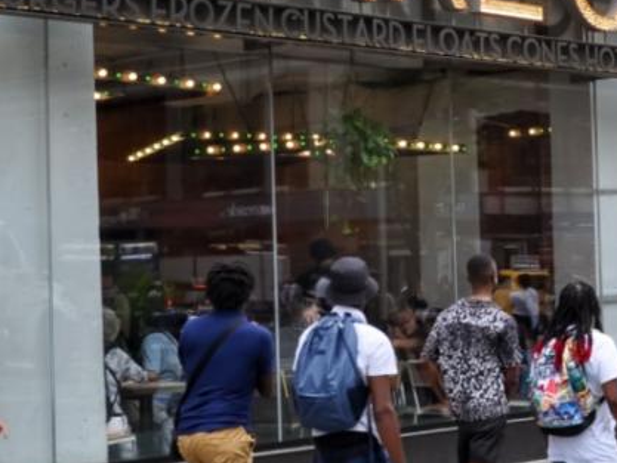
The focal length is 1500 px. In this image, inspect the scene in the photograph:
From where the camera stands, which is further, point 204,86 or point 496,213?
point 496,213

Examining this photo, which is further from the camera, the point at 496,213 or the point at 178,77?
the point at 496,213

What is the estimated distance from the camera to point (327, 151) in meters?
13.0

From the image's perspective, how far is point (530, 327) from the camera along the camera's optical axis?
1434 centimetres

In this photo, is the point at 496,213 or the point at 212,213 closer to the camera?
the point at 212,213

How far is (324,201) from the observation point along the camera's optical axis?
1295cm

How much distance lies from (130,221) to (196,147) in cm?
94

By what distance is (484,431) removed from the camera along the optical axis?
8822mm

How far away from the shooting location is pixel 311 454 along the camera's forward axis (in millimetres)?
11869

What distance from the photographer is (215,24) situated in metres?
10.9

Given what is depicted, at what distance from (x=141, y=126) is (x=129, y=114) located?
0.14 metres

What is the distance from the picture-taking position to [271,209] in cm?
1240

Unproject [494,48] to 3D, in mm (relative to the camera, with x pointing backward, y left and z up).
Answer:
(-12833, -1607, 1584)

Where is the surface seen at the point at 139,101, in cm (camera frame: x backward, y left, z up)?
(-1152, 127, 99)

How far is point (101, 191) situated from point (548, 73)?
208 inches

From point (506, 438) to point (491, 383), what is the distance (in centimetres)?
461

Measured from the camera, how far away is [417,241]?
1378cm

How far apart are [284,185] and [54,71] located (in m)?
2.48

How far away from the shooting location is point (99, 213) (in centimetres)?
1109

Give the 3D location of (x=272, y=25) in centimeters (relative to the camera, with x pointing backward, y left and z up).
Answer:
(-1124, 26, 154)

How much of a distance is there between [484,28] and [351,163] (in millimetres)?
1733
